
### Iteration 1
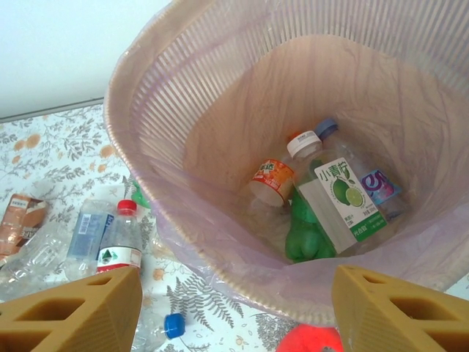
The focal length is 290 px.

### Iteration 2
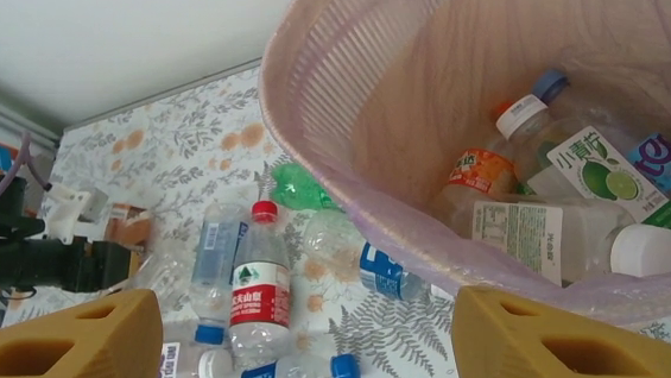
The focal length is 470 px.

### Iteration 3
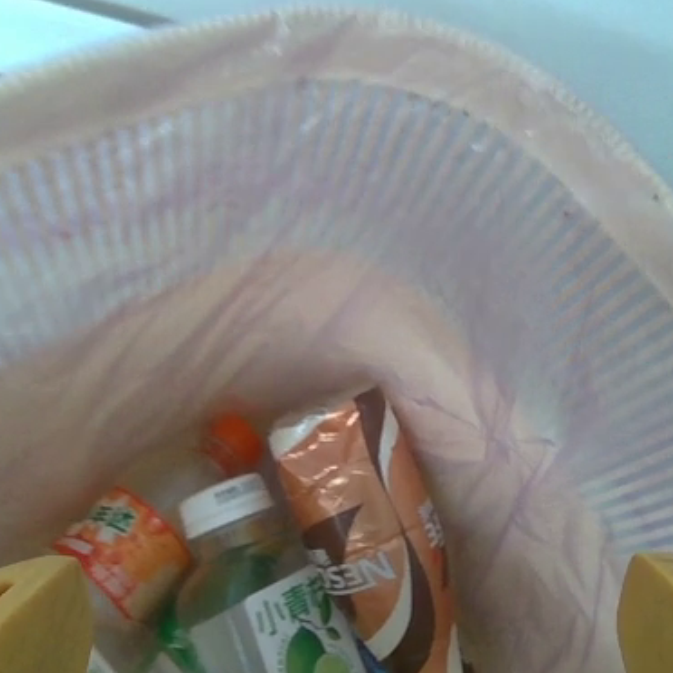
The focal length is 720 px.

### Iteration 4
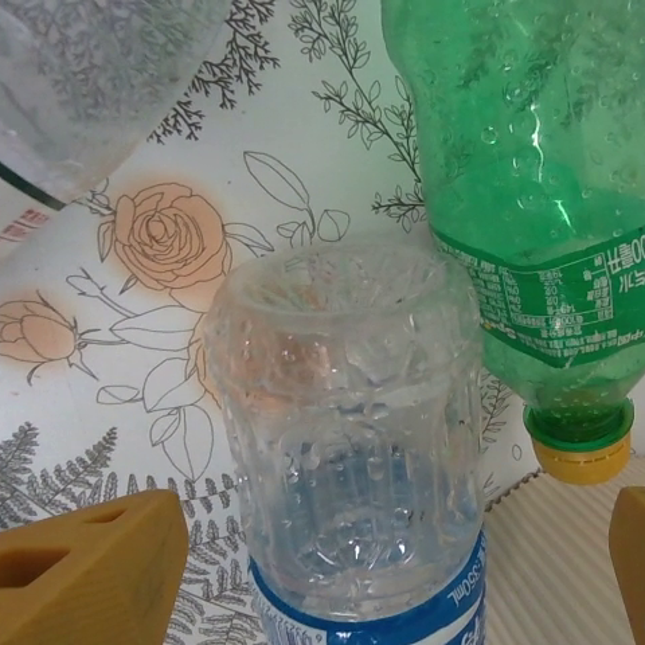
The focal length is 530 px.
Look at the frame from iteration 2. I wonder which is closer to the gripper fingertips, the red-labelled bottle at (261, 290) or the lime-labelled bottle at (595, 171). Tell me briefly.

The lime-labelled bottle.

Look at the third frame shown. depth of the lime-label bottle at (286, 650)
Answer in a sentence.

The camera is 292 millimetres from the lime-label bottle at (286, 650).

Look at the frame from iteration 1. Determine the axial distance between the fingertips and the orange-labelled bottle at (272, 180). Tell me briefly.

275 millimetres forward.

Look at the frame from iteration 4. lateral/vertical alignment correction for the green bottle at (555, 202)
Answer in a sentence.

The offset is 31 millimetres right and 47 millimetres up.

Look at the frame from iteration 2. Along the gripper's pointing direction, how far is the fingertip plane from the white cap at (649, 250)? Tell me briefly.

127 millimetres forward.

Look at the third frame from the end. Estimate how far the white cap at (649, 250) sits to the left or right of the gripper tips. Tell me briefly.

Estimate: 184 millimetres right.

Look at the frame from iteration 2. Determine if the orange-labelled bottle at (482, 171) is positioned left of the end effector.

no

